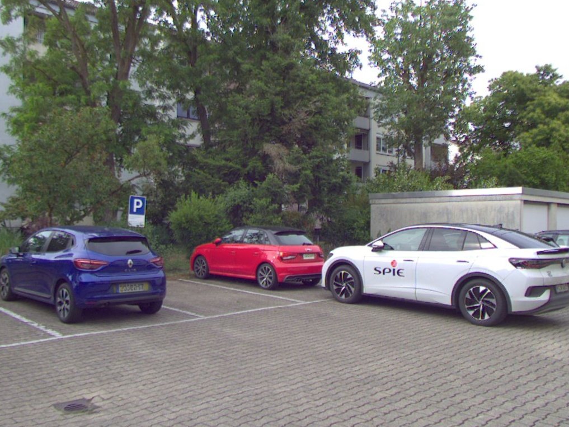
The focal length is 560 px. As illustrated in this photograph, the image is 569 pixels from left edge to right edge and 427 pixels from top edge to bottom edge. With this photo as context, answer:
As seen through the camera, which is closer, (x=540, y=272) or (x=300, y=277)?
(x=540, y=272)

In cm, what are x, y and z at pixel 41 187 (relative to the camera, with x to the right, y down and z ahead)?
(-571, -59, 1261)

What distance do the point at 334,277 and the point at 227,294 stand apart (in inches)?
89.9

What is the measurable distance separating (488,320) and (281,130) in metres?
11.2

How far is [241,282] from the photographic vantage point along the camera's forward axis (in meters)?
13.6

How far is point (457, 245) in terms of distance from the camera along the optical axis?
9.58 m

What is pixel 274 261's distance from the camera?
12530 millimetres

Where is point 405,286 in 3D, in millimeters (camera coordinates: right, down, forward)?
(2150, 1259, 10131)

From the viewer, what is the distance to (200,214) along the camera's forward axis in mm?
16510

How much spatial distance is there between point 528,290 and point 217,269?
7458 millimetres

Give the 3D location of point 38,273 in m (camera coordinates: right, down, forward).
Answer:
(-4.14, 0.97, 9.03)

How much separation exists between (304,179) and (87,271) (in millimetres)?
10871

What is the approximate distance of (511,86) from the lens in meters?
44.9

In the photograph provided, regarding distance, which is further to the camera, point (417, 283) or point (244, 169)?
point (244, 169)

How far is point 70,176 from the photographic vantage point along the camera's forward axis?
13.3 m

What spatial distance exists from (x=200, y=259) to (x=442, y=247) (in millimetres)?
6730

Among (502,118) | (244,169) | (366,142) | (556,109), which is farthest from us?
(366,142)

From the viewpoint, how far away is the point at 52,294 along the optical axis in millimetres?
8619

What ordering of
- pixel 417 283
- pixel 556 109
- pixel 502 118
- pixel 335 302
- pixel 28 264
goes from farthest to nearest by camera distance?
pixel 502 118
pixel 556 109
pixel 335 302
pixel 417 283
pixel 28 264

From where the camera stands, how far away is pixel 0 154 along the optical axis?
18233 millimetres

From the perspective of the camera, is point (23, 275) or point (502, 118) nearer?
point (23, 275)

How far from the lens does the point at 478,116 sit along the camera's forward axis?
46.6m

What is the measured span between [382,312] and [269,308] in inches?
78.7
